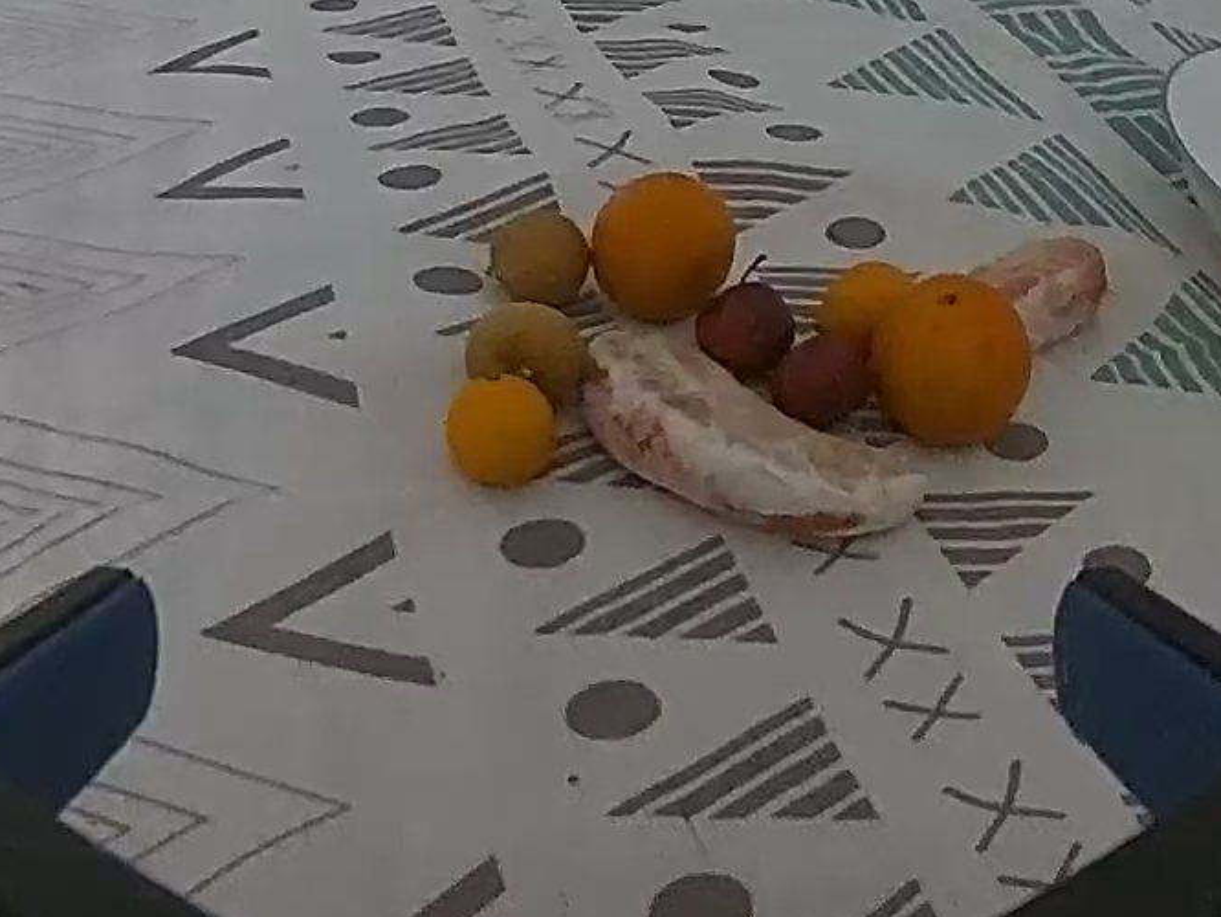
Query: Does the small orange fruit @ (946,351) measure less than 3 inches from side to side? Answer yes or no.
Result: yes
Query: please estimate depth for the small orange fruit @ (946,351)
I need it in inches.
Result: 12.6 inches, roughly.
